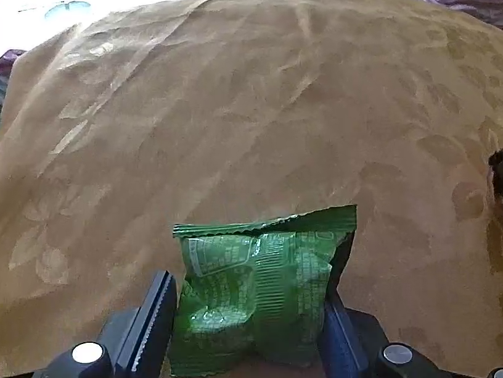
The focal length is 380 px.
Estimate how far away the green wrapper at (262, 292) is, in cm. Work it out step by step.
Real size ~ 4.3 cm
Opposite edges: (256, 222), (269, 359)
Size in the image = sqrt((269 - 256)**2 + (359 - 222)**2) = 138 px
Depth = focal length * real size / size in the image = 380 * 4.3 / 138 = 11.8 cm
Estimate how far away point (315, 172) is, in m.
0.17
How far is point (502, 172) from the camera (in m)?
0.13
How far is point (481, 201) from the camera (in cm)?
15.5
